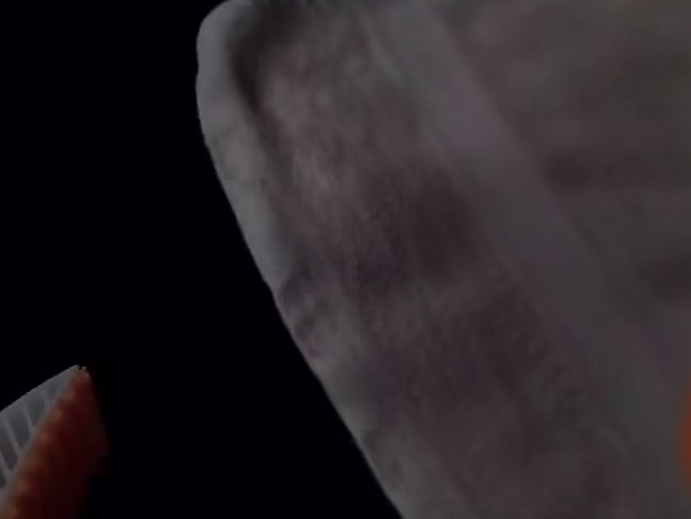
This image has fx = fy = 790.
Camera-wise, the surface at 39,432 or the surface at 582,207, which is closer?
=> Depth-wise, of the surface at 39,432 and the surface at 582,207, the nearer is the surface at 39,432.
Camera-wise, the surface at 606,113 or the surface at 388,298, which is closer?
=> Depth-wise, of the surface at 606,113 and the surface at 388,298, the nearer is the surface at 388,298.
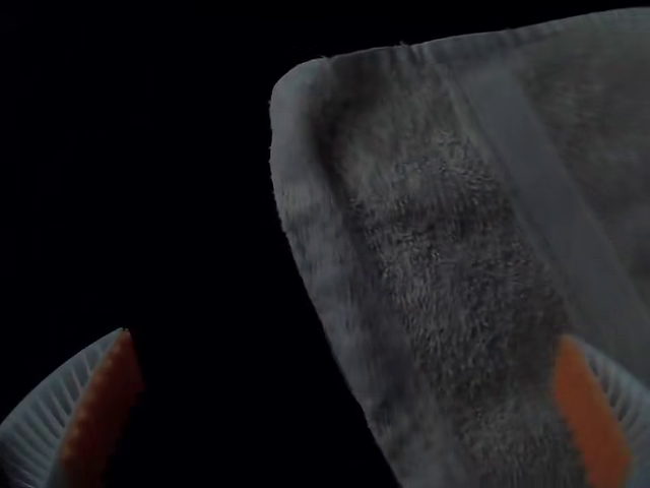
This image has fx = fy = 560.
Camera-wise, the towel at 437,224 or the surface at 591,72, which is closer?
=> Depth-wise, of the towel at 437,224 and the surface at 591,72, the nearer is the towel at 437,224.
